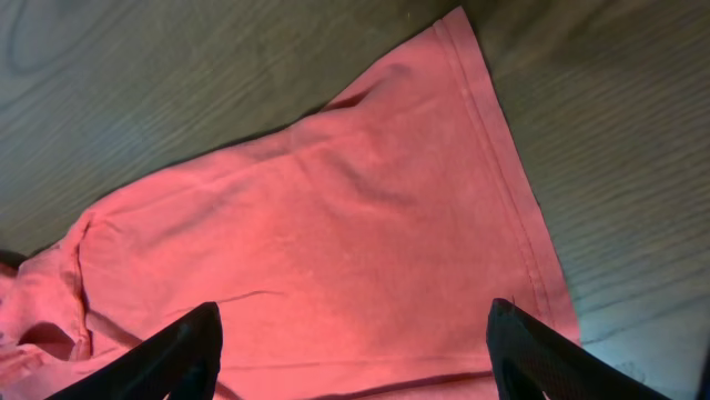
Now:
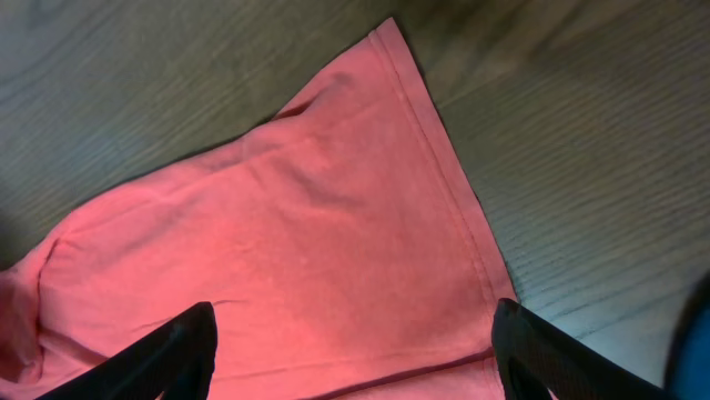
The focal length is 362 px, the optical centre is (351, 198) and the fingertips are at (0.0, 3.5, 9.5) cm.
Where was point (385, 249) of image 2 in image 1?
[434, 251]
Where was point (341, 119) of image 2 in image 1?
[396, 113]
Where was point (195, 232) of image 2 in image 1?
[236, 221]
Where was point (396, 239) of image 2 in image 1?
[447, 241]
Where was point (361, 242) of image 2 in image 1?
[408, 242]
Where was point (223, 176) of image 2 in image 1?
[268, 166]
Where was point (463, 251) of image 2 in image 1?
[518, 258]
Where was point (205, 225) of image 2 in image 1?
[247, 214]
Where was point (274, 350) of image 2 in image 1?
[310, 344]
